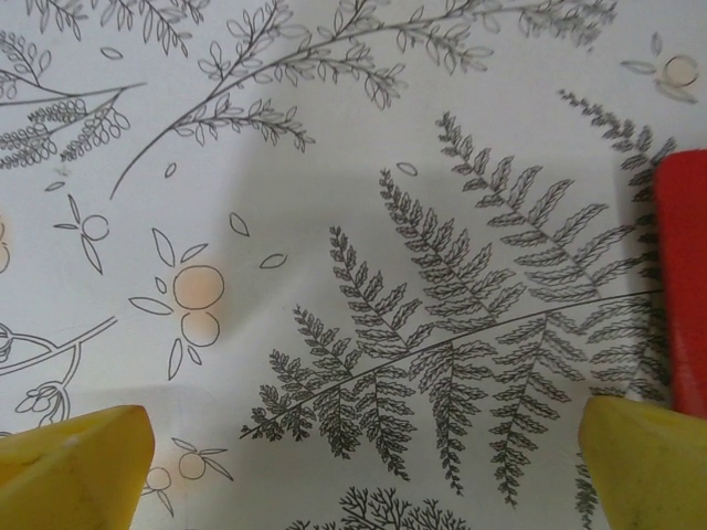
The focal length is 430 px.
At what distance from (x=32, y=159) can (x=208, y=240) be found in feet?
0.165

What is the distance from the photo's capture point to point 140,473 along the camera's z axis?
0.091 meters

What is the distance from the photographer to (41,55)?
0.356ft

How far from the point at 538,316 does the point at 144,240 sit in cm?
9.7

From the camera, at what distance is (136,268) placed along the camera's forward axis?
106 mm

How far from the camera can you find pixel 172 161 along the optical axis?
0.106 metres

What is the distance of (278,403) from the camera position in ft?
0.339

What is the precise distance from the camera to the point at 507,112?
102 mm

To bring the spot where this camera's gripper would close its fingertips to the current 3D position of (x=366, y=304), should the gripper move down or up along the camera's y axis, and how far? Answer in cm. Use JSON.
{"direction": "up", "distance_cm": 2.5}

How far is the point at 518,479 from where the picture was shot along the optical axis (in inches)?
3.94

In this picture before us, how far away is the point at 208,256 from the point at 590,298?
92 millimetres

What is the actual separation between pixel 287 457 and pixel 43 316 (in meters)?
0.071

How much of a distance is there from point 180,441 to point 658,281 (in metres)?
0.120

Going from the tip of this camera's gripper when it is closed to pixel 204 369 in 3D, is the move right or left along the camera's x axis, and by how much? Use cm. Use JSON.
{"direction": "left", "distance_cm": 3.9}

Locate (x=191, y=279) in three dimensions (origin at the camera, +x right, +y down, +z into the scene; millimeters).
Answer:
(-41, 3, 105)

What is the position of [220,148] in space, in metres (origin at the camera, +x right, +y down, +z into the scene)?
(-0.034, -0.029, 0.106)

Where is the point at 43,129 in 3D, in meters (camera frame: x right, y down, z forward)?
(-0.080, -0.035, 0.108)

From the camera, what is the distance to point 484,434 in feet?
0.330

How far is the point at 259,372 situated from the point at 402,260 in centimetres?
4.4

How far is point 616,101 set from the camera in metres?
0.101

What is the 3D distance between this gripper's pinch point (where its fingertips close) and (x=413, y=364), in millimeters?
18

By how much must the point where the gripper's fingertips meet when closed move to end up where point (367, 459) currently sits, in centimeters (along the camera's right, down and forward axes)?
(0.1, 1.2, 0.8)
